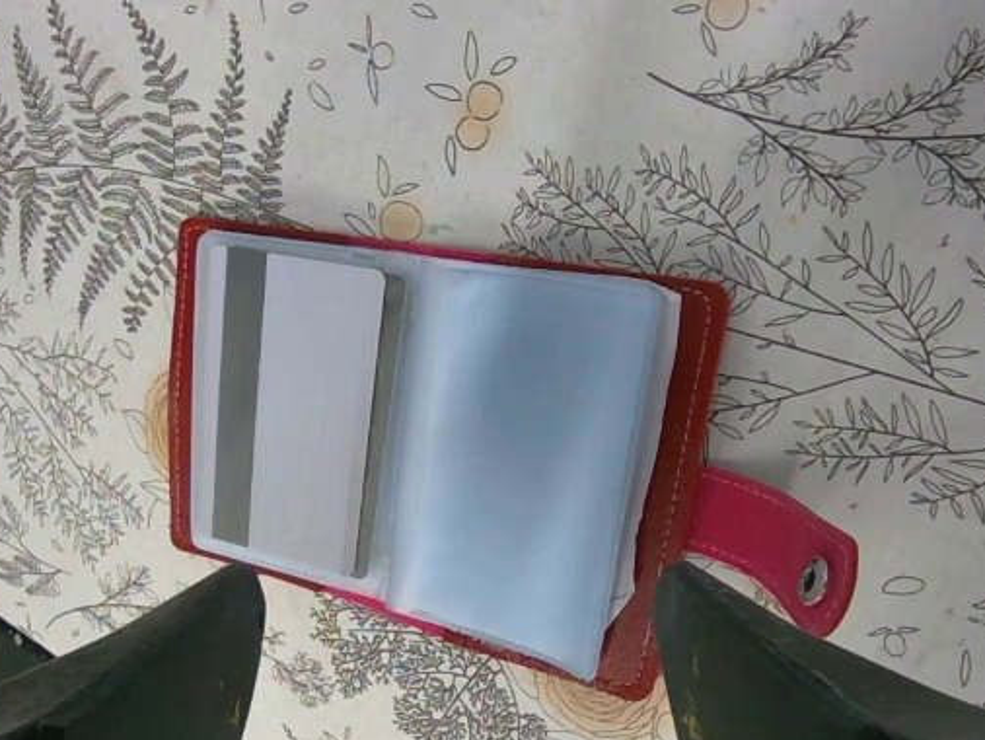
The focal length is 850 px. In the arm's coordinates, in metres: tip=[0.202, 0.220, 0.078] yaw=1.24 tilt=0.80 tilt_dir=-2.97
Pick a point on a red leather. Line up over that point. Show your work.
Red leather: at (754, 530)
Going straight down, the gripper lands at: (571, 509)
Offset right in the image ≈ 0.041 m
Offset up in the image ≈ -0.003 m
Image right, in the arm's axes = (cos(yaw), sin(yaw)) = (cos(1.24), sin(1.24)) = (0.325, 0.946)
Image up, in the arm's axes = (-sin(yaw), cos(yaw)) = (-0.946, 0.325)
Move = offset right · image right + offset up · image up = 0.041 · (0.325, 0.946) + (-0.003) · (-0.946, 0.325) = (0.016, 0.038) m
Target = tip + move = (0.202, 0.220) + (0.016, 0.038) = (0.218, 0.258) m
Length of the move = √(0.016² + 0.038²) = 0.041 m
Already lined up (within 0.02 m)? 0.041 ≥ 0.02, so no
